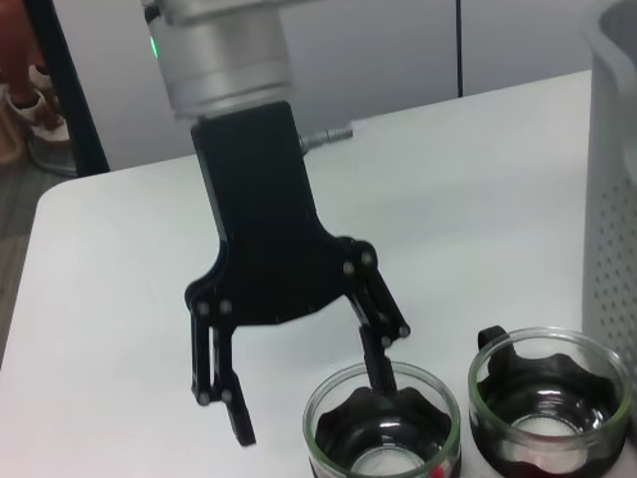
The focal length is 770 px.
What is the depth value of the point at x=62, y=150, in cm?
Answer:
234.6
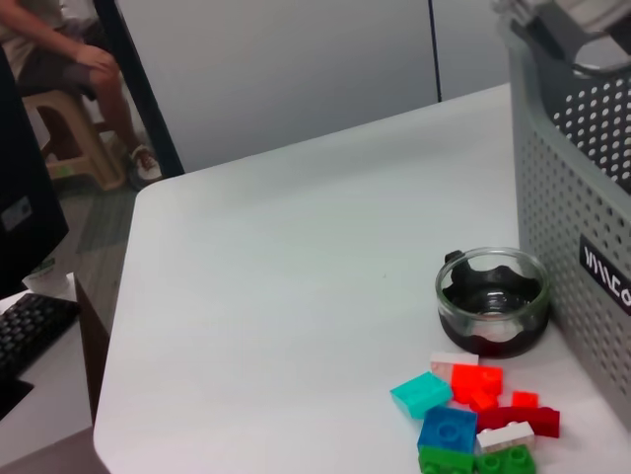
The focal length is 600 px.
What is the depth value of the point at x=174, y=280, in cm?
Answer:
58.0
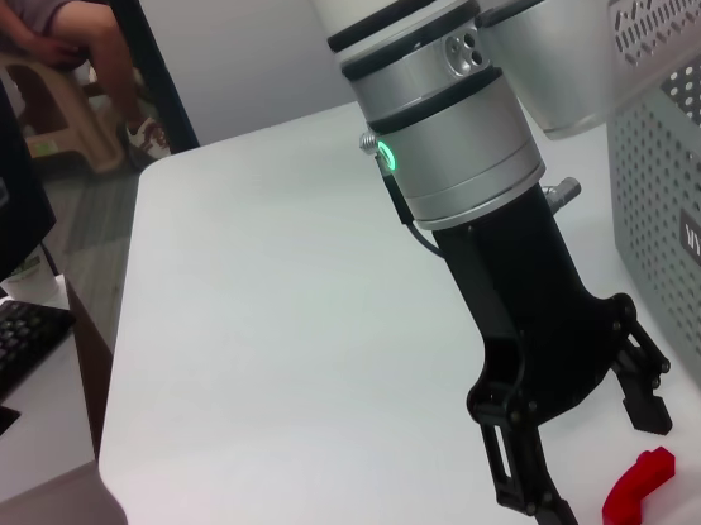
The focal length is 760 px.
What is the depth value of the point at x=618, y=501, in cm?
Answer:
36.1
